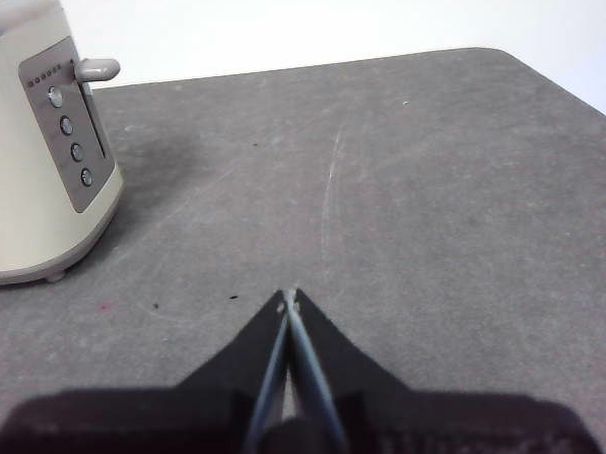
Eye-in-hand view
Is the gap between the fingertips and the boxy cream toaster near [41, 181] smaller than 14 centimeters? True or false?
False
